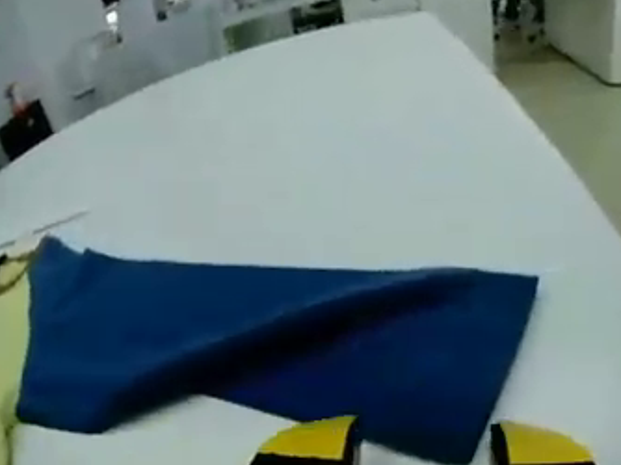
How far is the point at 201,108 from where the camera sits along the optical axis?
56.2cm

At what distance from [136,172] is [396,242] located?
0.360 m

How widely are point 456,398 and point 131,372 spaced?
0.167m

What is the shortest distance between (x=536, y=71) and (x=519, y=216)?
2.784 meters

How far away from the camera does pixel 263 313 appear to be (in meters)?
0.202

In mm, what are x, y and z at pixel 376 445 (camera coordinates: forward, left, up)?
(131, -21, -79)

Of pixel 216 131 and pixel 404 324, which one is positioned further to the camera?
pixel 216 131

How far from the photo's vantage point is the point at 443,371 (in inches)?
5.66

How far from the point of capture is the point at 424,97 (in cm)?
35.7

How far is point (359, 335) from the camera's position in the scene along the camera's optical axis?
0.171 metres

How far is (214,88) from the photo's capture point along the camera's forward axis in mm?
650

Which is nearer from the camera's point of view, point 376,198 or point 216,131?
point 376,198

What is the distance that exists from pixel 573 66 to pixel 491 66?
959 mm

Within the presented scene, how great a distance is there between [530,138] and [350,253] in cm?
16.4

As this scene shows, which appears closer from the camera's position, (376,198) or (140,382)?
(140,382)

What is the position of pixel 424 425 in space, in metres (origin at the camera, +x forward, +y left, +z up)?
(0.130, -0.039, -0.072)

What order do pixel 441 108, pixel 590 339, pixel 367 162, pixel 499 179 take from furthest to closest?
pixel 441 108 → pixel 367 162 → pixel 499 179 → pixel 590 339

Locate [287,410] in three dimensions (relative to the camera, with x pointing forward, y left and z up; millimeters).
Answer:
(155, 13, -74)

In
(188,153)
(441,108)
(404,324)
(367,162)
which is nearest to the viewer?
(404,324)

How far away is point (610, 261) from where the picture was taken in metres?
0.150

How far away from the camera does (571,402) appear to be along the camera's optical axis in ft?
0.369

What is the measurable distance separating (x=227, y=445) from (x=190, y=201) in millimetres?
225

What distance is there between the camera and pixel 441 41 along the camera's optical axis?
20.19 inches
